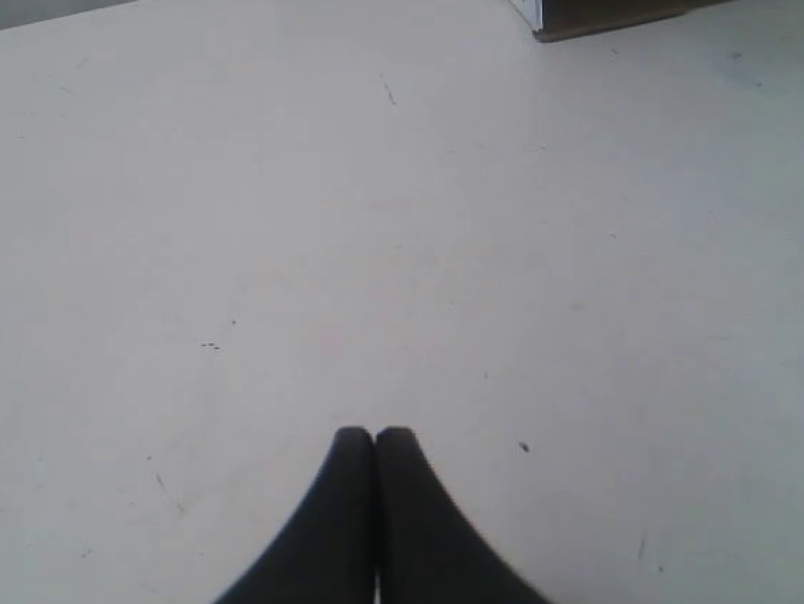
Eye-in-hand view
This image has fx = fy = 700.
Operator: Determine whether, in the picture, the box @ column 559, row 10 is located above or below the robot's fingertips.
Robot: above
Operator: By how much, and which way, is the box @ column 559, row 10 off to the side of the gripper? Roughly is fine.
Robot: 0.12 metres right
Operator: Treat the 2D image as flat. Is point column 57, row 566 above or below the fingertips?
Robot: below
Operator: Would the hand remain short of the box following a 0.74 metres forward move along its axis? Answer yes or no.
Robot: no
